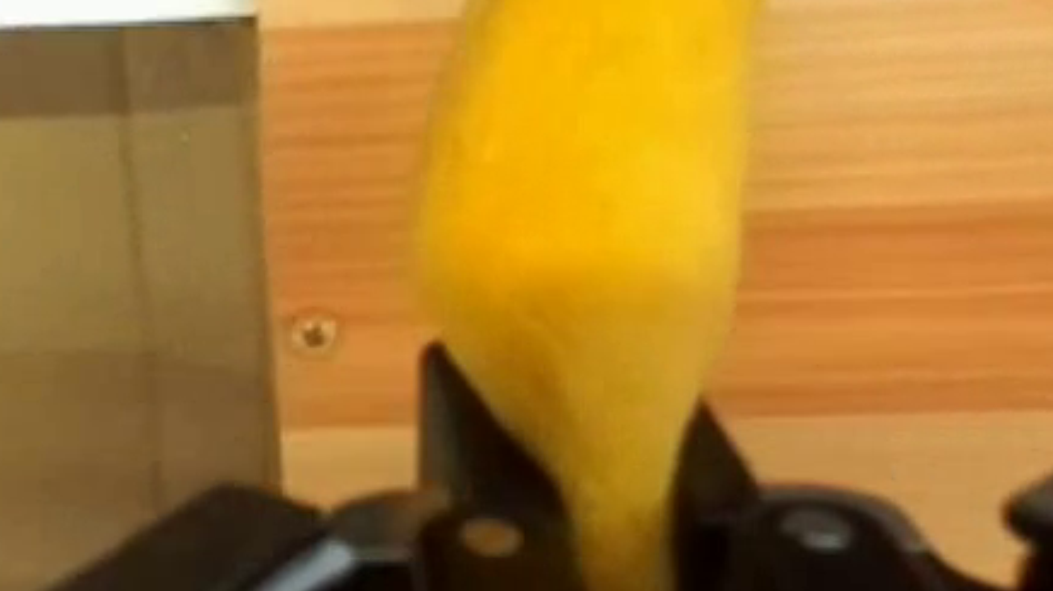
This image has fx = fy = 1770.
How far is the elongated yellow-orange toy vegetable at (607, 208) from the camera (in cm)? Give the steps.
Real size ~ 2.8 cm
Opposite edges: (424, 185), (741, 225)
Size in pixels = sqrt((741 - 424)**2 + (225 - 185)**2) = 320 px
Depth = focal length * real size / size in pixels = 1770 * 2.8 / 320 = 15.5 cm
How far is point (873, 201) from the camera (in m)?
0.266
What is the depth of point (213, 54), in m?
0.362
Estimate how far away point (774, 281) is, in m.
0.269
